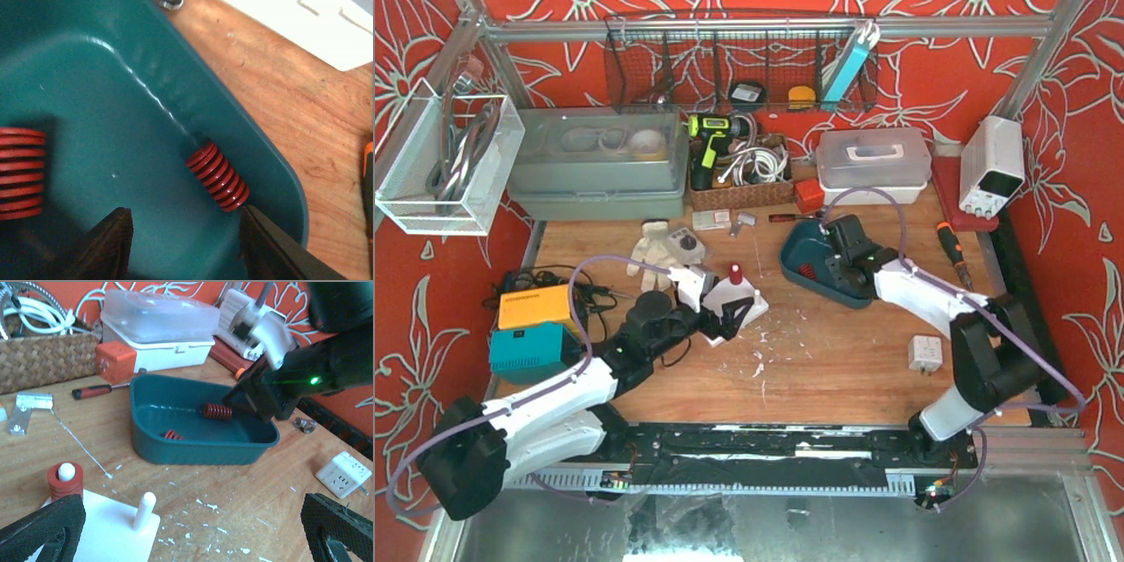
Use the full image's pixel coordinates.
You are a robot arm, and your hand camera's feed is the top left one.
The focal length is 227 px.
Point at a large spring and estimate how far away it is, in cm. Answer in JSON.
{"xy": [19, 172], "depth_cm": 13.1}
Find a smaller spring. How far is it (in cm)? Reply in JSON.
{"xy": [218, 183], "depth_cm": 17.6}
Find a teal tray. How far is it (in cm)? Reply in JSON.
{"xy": [76, 76], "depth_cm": 17.4}
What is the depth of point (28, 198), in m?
0.13
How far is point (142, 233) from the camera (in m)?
0.08
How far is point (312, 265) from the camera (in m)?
0.05
